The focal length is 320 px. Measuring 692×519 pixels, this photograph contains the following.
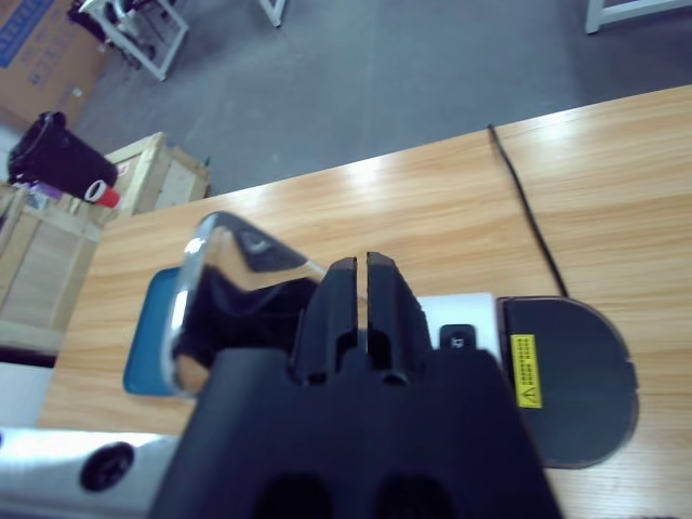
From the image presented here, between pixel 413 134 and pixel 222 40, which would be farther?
pixel 222 40

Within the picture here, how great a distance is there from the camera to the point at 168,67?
3012mm

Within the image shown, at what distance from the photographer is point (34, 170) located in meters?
1.057

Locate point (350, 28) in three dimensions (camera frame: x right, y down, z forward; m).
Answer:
(-0.028, -1.563, 2.028)

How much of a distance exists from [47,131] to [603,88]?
6.622 ft

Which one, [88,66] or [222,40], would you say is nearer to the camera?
[222,40]

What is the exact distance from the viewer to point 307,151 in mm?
1767

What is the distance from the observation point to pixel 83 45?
11.568 feet

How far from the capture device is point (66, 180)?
1135 mm

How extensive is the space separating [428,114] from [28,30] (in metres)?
4.348

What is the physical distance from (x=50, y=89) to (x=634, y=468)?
5.077m

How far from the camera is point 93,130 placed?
10.651 feet

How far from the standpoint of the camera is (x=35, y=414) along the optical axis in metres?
0.690

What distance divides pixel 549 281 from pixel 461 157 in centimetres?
22.2

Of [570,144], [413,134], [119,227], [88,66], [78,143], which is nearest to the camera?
[570,144]

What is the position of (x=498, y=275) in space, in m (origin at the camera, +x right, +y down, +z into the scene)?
(0.178, 0.001, 0.397)

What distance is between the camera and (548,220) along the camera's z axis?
15.64 inches
